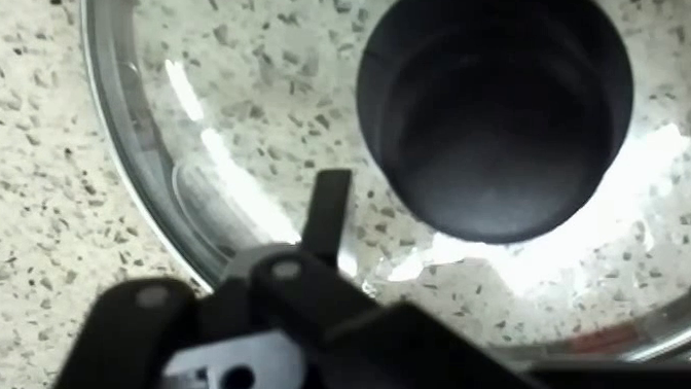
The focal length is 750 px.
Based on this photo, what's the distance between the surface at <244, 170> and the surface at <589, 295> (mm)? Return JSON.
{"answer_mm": 102}

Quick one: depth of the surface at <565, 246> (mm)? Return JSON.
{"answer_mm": 202}

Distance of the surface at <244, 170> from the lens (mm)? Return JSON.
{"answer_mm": 207}

